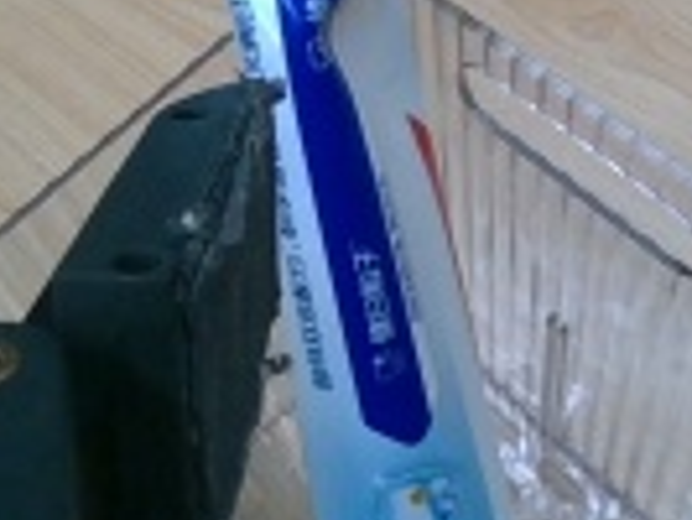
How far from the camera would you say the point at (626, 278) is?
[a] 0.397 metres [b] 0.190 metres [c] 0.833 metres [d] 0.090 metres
[b] 0.190 metres
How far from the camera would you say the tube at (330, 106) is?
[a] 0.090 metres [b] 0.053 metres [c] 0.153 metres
[c] 0.153 metres
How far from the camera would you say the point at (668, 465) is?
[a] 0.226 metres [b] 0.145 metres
[a] 0.226 metres
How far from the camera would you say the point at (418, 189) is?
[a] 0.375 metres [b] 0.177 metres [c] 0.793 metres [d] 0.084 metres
[b] 0.177 metres
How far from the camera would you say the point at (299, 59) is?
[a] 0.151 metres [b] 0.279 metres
[a] 0.151 metres
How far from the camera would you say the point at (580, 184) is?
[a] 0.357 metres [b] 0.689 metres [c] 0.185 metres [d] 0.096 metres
[c] 0.185 metres
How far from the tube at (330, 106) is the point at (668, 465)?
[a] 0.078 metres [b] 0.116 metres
[b] 0.116 metres
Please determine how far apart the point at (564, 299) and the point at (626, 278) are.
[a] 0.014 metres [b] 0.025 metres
[b] 0.025 metres
